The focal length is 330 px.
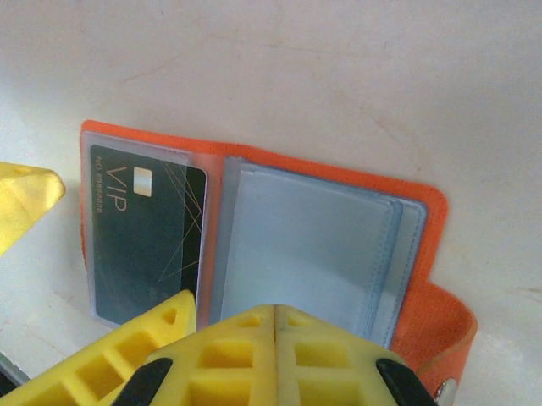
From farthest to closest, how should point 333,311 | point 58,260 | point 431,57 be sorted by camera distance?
point 58,260
point 333,311
point 431,57

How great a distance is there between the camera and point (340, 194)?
109 millimetres

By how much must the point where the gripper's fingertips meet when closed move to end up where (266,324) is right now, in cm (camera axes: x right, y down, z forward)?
(-0.2, -0.5, -1.5)

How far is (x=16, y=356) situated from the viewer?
0.909 feet

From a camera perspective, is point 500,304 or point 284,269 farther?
point 284,269

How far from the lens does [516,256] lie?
0.303 ft

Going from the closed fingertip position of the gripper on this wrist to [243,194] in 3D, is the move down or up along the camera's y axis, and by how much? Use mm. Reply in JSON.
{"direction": "up", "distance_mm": 37}

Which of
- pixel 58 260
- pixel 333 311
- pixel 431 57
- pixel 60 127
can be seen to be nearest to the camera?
pixel 431 57

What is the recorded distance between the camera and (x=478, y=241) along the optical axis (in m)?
0.096

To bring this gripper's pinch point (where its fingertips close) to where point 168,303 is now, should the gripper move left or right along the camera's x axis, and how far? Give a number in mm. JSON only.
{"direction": "left", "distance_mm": 35}

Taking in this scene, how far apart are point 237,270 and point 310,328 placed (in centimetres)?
5.6

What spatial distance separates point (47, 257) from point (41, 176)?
88mm

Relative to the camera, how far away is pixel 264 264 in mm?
123

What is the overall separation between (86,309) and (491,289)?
215 millimetres

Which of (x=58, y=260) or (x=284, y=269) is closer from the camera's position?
(x=284, y=269)

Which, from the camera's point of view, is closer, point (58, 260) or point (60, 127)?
point (60, 127)

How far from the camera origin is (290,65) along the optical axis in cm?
11.2

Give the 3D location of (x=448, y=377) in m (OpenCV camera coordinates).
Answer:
(0.057, 0.056, 0.106)

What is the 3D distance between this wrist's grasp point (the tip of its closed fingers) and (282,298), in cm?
2.9

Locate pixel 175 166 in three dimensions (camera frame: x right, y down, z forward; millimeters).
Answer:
(-35, -14, 125)

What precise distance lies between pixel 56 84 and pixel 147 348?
0.151 metres

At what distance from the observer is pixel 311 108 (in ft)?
0.365

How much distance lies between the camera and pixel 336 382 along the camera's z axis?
0.192ft

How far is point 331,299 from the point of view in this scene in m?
0.115

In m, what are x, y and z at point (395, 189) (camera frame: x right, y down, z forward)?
(0.039, -0.004, 0.103)

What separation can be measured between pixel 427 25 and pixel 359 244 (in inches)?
2.59

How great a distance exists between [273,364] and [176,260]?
0.083 m
